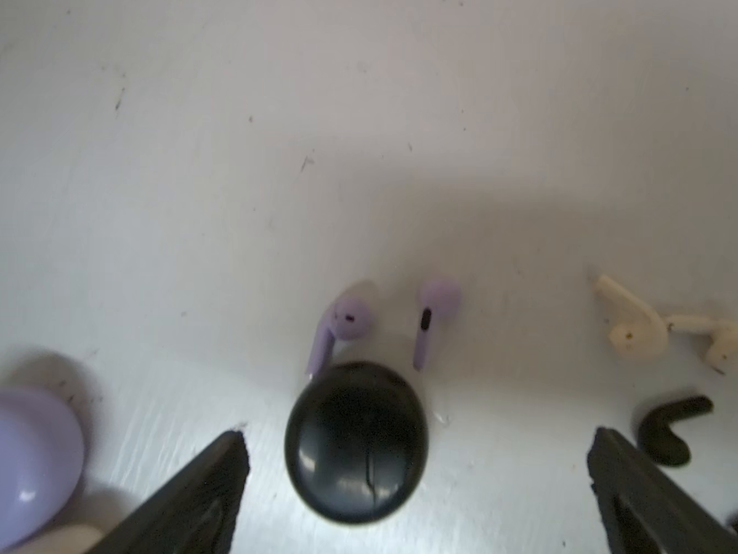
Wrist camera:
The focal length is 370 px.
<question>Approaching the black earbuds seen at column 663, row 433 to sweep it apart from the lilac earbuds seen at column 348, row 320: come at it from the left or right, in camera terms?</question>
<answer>left</answer>
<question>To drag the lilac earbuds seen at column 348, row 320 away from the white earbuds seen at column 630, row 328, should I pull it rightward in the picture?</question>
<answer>no</answer>
